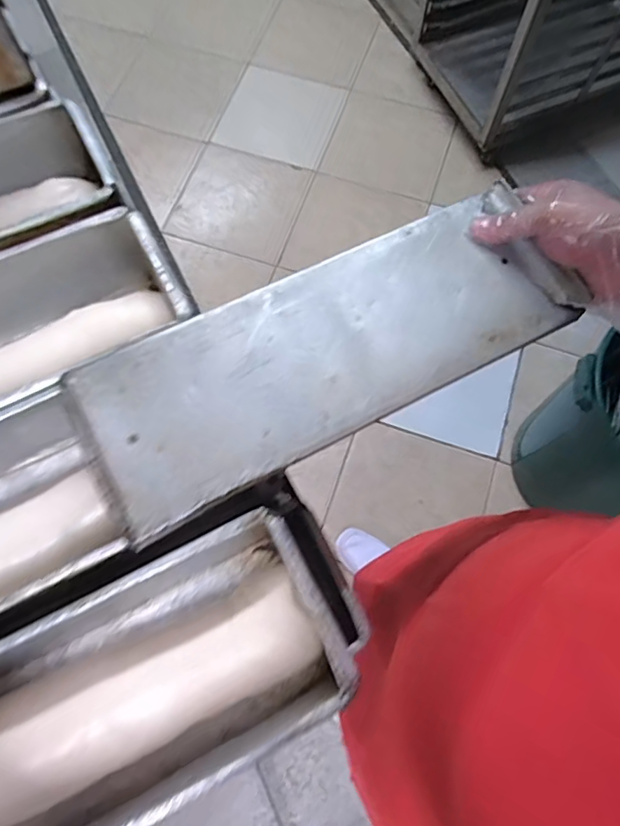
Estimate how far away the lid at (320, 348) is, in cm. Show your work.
Edge pixels: (102, 475), (510, 263)
Real size: about 34.0 cm
Size in pixels = sqrt((510 - 102)^2 + (475 - 263)^2) = 460 px
Focal length: about 530 px
Distance from the camera = focal length * real size / size in pixels = 530 * 34.0 / 460 = 39.2 cm
